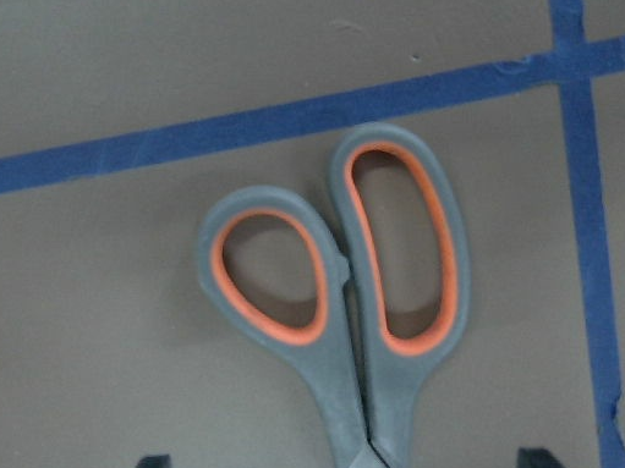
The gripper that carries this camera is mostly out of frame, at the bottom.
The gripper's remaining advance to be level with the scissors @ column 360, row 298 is 12 millimeters.
